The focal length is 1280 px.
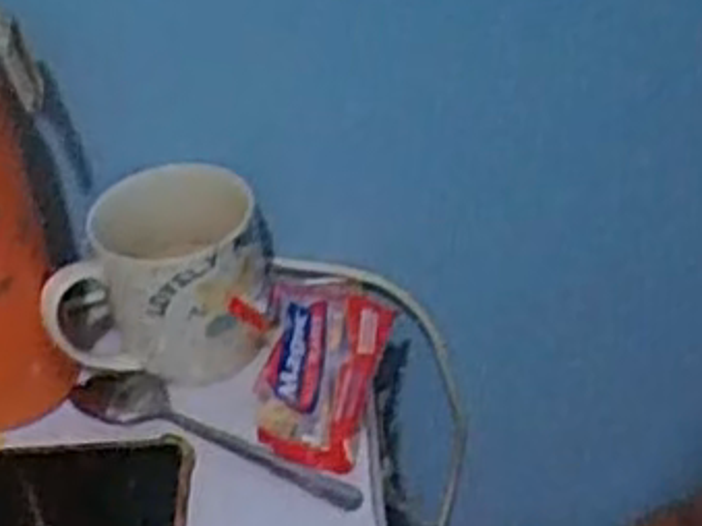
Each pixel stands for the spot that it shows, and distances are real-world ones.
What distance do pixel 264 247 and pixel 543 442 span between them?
0.258m

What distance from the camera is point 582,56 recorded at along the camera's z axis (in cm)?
59.6

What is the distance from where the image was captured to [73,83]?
59.3cm

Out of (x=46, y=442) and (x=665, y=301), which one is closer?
(x=46, y=442)

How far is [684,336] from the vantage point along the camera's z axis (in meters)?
0.802

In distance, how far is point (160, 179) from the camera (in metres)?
0.648

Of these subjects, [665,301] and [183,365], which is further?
[665,301]

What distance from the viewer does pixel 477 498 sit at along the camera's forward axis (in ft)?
2.823

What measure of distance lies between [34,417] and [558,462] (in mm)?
370

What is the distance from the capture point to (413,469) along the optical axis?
0.836 metres

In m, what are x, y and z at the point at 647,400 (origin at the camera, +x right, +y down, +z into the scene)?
(0.193, 0.090, 0.837)

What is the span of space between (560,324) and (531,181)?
0.444ft

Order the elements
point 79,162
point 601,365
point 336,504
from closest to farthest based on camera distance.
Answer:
point 336,504, point 79,162, point 601,365

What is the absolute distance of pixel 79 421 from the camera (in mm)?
633

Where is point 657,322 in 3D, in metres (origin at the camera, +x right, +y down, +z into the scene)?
(0.189, 0.036, 0.792)

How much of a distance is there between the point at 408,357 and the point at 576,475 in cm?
16.8

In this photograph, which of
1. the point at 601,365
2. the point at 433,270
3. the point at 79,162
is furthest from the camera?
the point at 601,365

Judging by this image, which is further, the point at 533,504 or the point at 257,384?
the point at 533,504

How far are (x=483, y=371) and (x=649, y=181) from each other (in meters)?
0.180

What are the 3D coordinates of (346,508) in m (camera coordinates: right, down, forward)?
(-0.002, 0.113, 0.589)

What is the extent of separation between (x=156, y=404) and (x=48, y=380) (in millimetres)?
56

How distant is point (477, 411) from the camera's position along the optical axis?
82.4cm

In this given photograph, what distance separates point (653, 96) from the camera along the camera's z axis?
0.627 m
